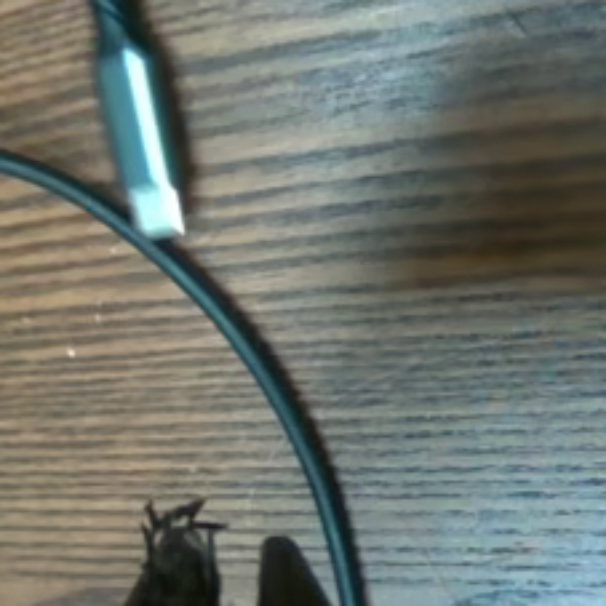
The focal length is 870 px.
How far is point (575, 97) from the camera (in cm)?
11.9
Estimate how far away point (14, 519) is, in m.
0.167
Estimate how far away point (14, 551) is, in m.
0.169
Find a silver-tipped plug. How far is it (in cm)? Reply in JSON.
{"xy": [129, 76], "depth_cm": 13.6}
